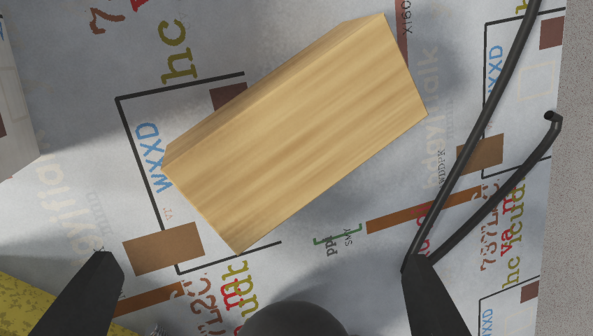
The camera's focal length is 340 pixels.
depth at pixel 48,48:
13cm
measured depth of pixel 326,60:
13cm
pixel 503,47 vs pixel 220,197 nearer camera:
pixel 220,197
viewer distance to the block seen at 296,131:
13cm
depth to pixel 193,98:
15cm
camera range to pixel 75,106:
14cm
